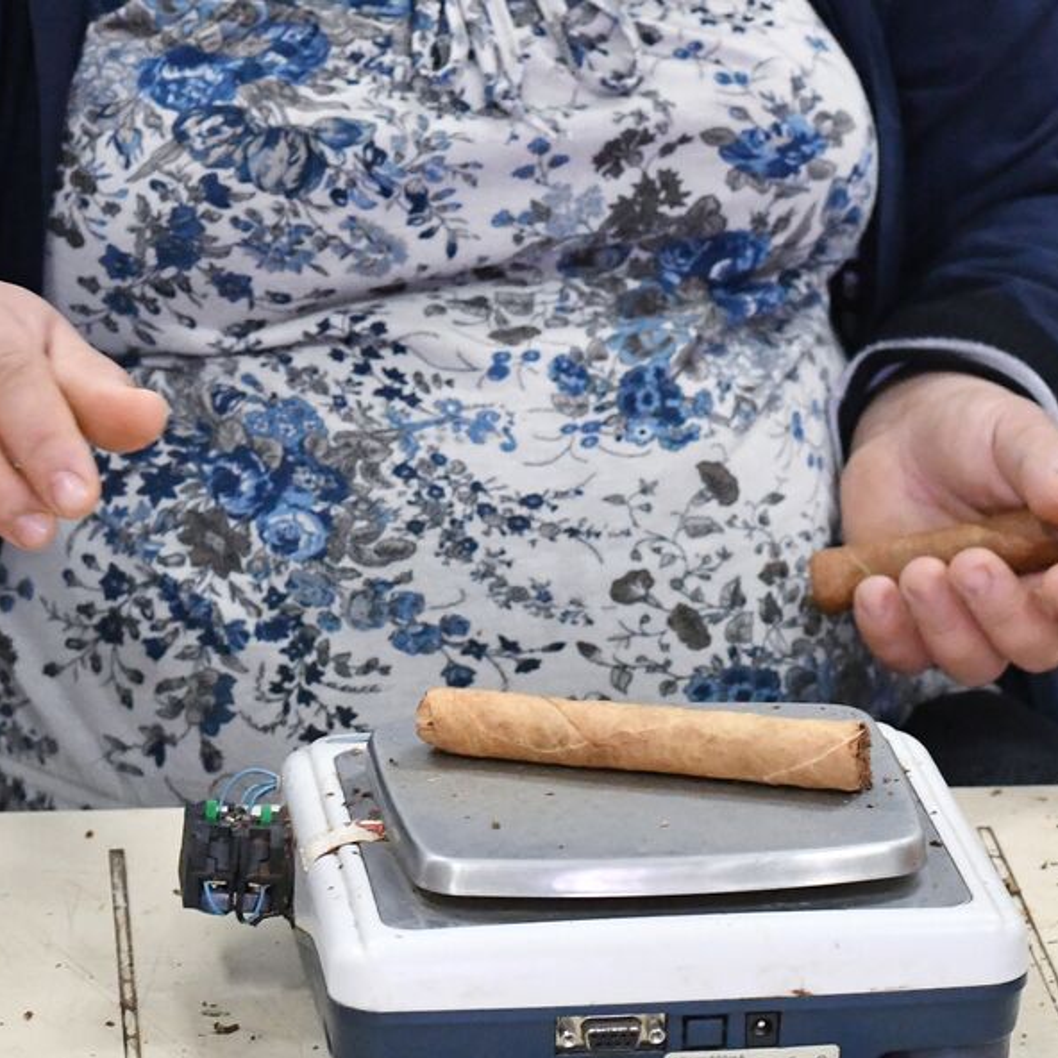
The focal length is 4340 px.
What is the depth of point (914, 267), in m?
1.91
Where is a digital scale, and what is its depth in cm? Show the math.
Location: (626, 932)
Edges: (190, 901), (1024, 969)
Apparent size = sqrt((1024 - 190)**2 + (969 - 901)**2) = 837 px
True size ~ 26.5 cm
Depth = focal length * true size / apparent size = 4340 * 26.5 / 837 = 137.4 cm
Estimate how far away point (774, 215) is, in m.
1.75
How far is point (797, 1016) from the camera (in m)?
1.37
